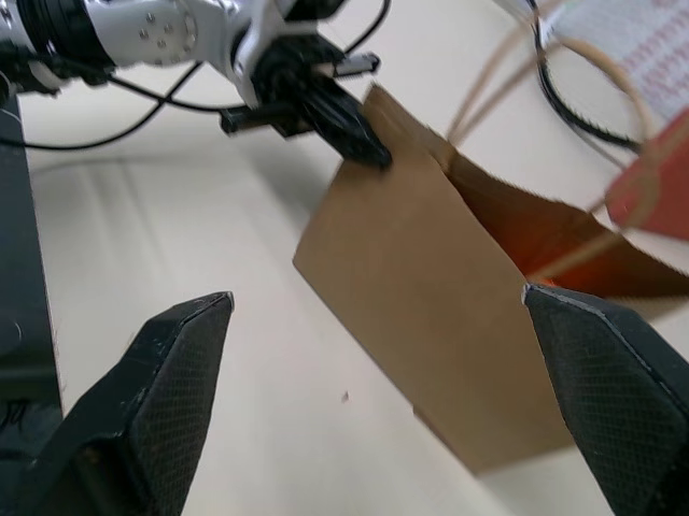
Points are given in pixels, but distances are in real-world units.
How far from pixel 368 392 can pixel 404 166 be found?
0.523ft

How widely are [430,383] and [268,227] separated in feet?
0.582

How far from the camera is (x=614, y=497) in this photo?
0.231 ft

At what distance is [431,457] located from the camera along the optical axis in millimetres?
280

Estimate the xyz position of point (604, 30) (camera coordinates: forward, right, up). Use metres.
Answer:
(0.620, 0.392, 0.336)

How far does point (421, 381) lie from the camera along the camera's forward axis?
0.917ft

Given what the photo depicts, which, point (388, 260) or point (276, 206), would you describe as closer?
point (388, 260)

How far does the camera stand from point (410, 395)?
0.295 m

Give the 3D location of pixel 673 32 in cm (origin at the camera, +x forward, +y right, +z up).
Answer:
(56.1, 44.6, 30.1)

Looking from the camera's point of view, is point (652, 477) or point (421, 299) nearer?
point (652, 477)

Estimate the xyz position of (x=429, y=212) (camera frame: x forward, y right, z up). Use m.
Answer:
(0.225, 0.047, 0.024)

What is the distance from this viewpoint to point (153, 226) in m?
0.331

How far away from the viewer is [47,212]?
1.055 feet

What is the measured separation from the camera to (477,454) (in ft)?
0.874

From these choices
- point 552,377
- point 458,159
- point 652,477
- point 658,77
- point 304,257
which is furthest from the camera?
point 658,77

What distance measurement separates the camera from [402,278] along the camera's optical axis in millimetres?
255

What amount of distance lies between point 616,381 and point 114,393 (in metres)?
0.079

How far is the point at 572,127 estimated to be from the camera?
21.18 inches

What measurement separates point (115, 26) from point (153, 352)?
26.6cm

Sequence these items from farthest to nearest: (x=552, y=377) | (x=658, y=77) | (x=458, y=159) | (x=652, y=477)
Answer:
(x=658, y=77) > (x=458, y=159) > (x=552, y=377) > (x=652, y=477)

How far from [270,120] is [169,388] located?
0.216 m

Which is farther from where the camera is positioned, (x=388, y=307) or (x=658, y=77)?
(x=658, y=77)

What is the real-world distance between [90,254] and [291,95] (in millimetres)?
189
